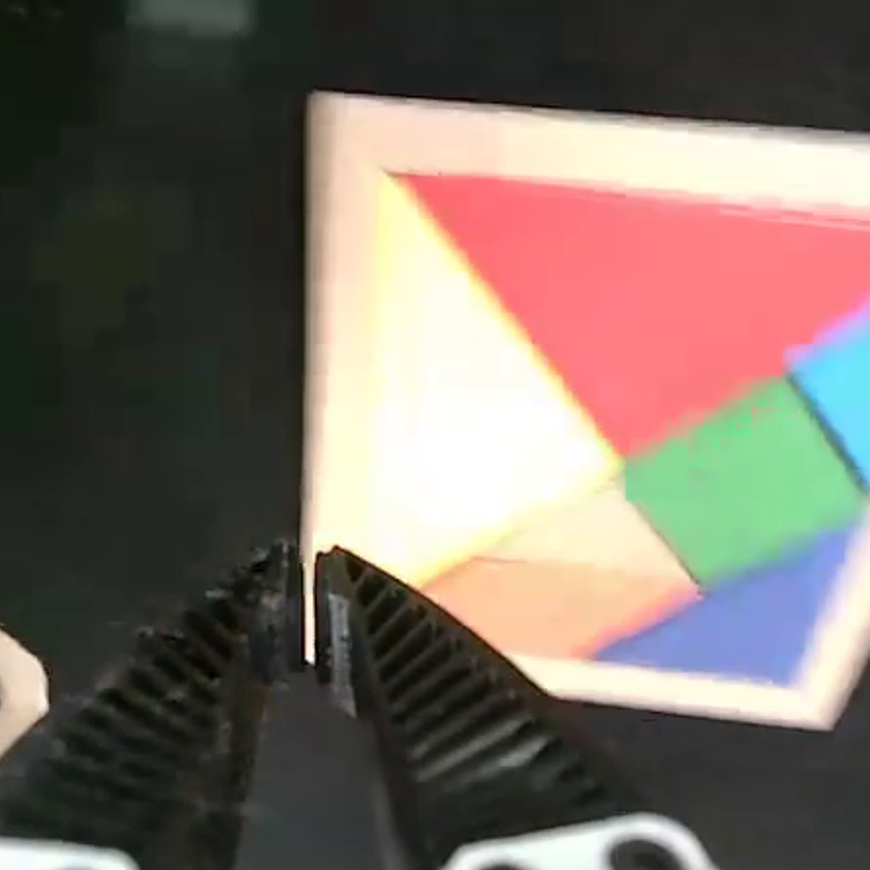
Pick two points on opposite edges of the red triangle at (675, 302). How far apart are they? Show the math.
Actual size ≈ 4.7 cm
Edges: (663, 436), (685, 201)
Size in the image = √((685 - 663)² + (436 - 201)²) = 236 px
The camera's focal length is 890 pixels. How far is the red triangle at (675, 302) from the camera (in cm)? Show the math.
Depth = focal length × actual size / size in the image = 890 × 4.7 / 236 = 17.7 cm
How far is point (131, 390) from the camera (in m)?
0.180
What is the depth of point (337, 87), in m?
0.150
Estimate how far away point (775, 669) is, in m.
0.211
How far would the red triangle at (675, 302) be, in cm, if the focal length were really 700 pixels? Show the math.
Depth = focal length × actual size / size in the image = 700 × 4.7 / 236 = 13.9 cm
